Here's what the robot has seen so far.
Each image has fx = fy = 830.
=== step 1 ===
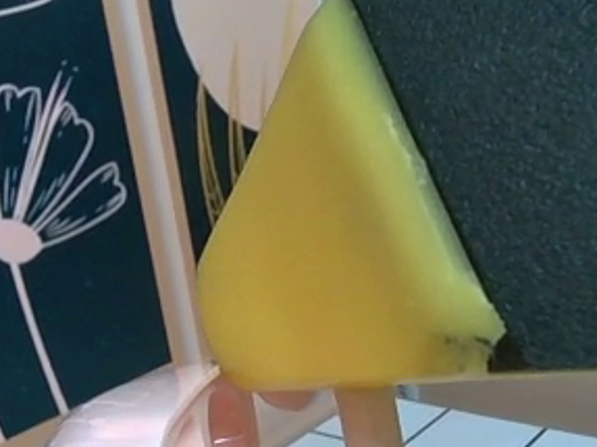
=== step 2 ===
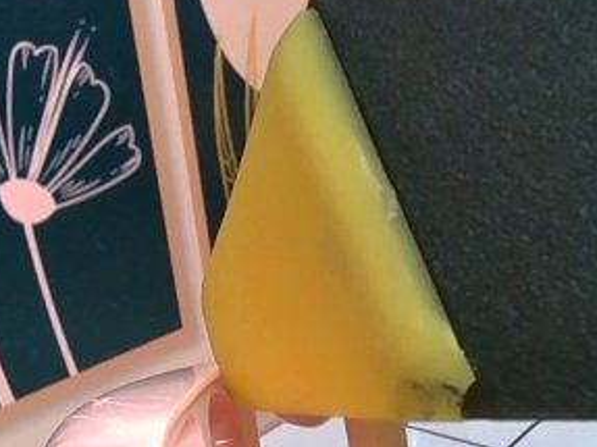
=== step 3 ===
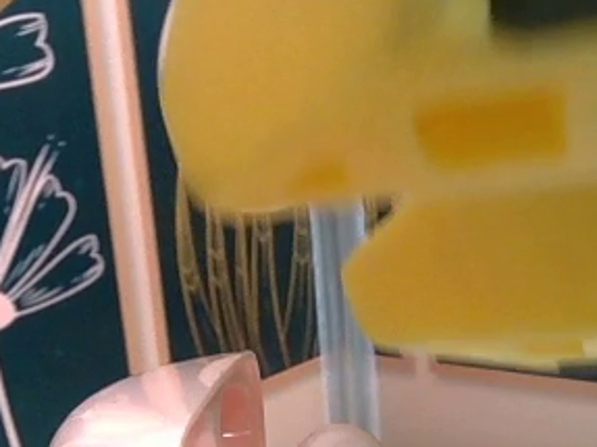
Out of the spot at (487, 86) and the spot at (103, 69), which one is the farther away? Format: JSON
{"estimate": "spot at (103, 69)"}

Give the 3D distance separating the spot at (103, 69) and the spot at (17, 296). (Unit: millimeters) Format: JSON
{"estimate_mm": 189}

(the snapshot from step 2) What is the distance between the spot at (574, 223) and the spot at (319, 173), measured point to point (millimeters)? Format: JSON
{"estimate_mm": 20}

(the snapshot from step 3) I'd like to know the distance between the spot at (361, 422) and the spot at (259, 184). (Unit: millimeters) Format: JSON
{"estimate_mm": 848}

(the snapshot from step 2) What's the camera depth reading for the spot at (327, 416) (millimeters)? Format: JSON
{"estimate_mm": 71}

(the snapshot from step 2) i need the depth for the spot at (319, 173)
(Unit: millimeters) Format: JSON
{"estimate_mm": 65}

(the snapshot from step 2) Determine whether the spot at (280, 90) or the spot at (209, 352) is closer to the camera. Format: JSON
{"estimate": "spot at (280, 90)"}

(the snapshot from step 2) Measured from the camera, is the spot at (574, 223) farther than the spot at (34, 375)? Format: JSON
{"estimate": false}

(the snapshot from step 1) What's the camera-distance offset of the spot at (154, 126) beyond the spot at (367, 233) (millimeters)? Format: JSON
{"estimate_mm": 606}

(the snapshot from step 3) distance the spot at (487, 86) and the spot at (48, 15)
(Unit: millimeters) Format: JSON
{"estimate_mm": 620}

